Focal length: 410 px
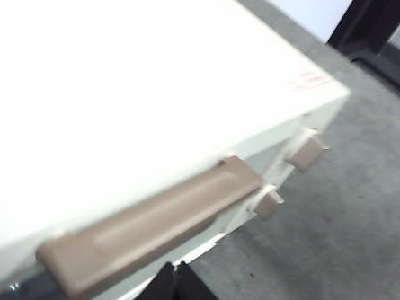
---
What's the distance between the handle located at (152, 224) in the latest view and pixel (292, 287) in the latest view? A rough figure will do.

0.30 m

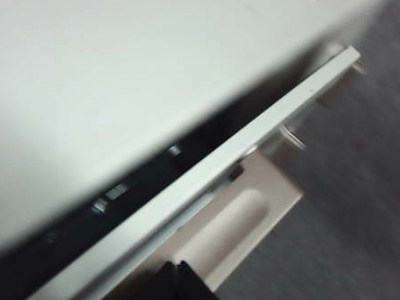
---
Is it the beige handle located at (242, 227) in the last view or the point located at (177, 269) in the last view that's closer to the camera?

the point

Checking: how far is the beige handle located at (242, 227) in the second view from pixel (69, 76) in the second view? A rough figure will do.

0.08 m

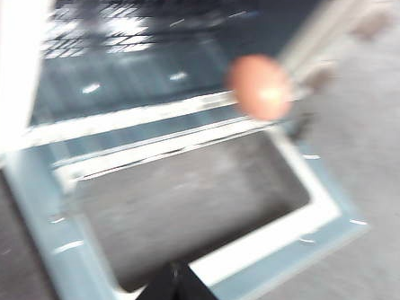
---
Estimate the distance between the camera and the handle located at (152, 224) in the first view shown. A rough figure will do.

0.20 m

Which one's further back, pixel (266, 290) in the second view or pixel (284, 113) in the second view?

pixel (266, 290) in the second view

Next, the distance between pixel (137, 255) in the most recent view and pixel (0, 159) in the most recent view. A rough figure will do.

0.13 m

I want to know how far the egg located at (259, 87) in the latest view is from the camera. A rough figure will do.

0.37 m

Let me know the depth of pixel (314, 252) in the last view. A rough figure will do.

0.35 m

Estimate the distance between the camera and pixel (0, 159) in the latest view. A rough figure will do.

0.28 m

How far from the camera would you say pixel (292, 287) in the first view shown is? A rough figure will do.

0.45 m

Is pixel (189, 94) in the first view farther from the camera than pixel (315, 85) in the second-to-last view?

yes

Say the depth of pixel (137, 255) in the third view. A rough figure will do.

0.32 m

